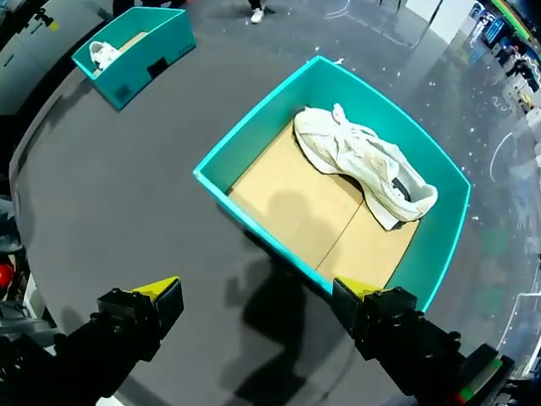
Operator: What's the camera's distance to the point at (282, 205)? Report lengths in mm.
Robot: Close to 373 millimeters.
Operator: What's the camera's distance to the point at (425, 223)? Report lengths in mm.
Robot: Close to 351 millimeters.
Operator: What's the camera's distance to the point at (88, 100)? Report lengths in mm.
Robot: Close to 442 millimeters.
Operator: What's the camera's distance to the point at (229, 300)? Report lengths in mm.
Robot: Close to 340 millimeters.
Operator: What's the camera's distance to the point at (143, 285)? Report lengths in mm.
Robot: Close to 337 millimeters.
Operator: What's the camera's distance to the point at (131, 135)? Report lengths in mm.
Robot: Close to 409 millimeters.
